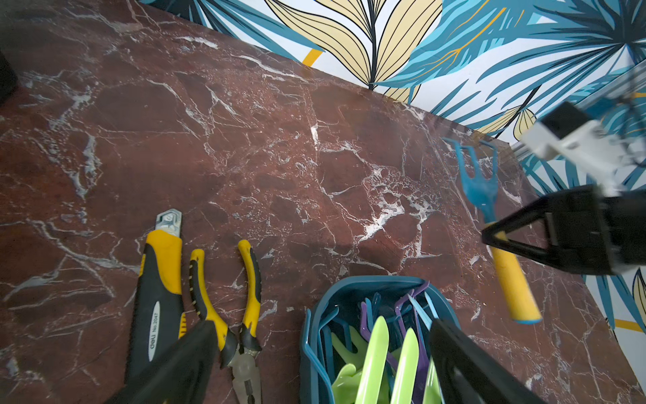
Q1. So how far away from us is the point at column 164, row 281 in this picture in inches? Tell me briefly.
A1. Approximately 7.4 in.

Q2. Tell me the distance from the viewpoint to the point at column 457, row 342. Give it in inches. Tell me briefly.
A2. Roughly 3.1 in from the viewpoint.

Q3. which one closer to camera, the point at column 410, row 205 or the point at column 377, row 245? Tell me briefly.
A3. Should be the point at column 377, row 245.

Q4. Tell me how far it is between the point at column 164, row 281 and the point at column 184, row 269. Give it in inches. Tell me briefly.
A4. Estimated: 1.0 in.

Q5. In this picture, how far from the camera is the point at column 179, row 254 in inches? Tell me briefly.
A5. Approximately 8.1 in.

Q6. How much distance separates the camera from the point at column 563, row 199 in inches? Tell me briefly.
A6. 7.6 in, roughly.

